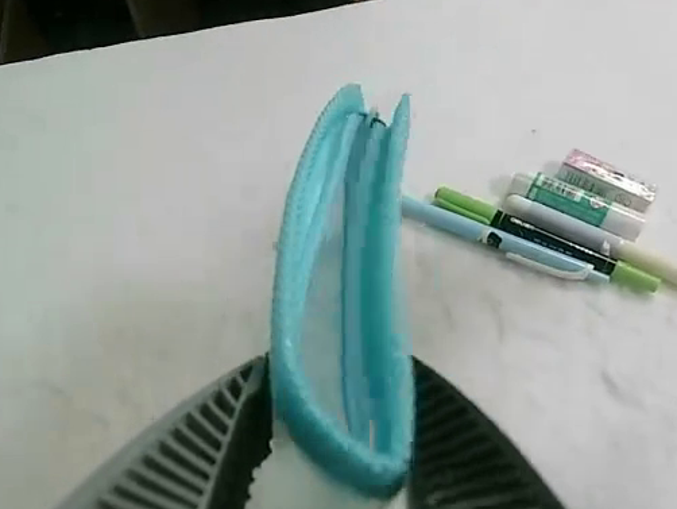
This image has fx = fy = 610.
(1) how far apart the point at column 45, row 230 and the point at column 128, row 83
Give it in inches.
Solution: Approx. 5.7 in.
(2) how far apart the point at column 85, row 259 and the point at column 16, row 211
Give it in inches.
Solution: Approx. 2.7 in.
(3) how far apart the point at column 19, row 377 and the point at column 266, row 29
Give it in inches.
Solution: Approx. 13.1 in.
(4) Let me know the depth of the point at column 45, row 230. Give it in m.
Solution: Approx. 0.388 m.
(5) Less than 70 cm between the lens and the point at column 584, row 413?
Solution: Yes.
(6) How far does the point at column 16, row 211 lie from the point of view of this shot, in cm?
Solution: Approx. 39.6 cm.
